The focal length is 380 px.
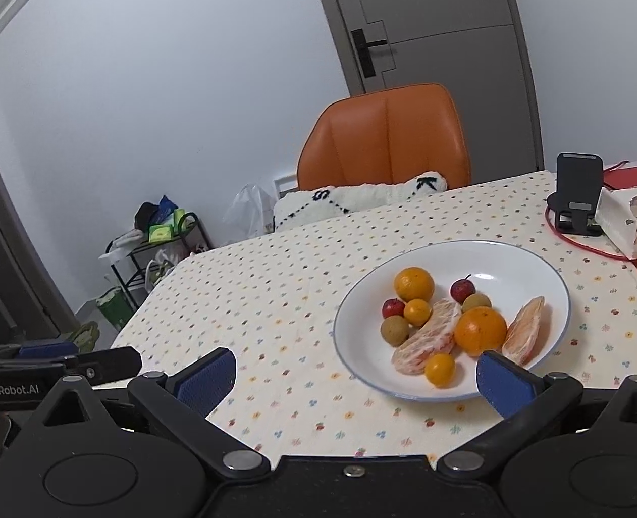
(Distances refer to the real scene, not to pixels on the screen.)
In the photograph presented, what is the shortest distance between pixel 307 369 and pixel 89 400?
0.956ft

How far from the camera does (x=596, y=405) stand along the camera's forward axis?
0.221 feet

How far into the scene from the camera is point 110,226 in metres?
2.193

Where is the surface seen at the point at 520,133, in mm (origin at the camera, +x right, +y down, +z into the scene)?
(977, -626, 1585)

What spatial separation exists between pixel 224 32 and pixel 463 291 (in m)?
1.769

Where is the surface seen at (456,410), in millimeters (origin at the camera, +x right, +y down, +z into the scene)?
(101, 114, 252)

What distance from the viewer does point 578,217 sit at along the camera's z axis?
0.376 m

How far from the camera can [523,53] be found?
54.64 inches

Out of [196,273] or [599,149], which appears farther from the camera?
[599,149]

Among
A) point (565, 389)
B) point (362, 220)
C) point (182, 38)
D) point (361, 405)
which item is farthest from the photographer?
point (182, 38)

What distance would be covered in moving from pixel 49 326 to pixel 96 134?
160.1 cm

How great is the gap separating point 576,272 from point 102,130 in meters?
2.329

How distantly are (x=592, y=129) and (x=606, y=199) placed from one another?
1.040 metres

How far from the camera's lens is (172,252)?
1963 mm

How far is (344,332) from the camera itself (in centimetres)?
32.8

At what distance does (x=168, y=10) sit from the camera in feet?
4.958

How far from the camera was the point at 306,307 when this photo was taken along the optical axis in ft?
1.446

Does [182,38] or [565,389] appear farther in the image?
[182,38]

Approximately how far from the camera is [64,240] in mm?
2310

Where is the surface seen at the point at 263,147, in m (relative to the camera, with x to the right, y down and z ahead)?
(-0.285, -0.559, 1.836)

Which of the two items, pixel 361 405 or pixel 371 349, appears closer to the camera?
pixel 361 405

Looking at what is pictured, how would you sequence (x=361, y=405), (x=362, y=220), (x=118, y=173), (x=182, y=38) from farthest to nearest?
1. (x=118, y=173)
2. (x=182, y=38)
3. (x=362, y=220)
4. (x=361, y=405)

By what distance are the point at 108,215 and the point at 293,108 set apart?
1.381 meters
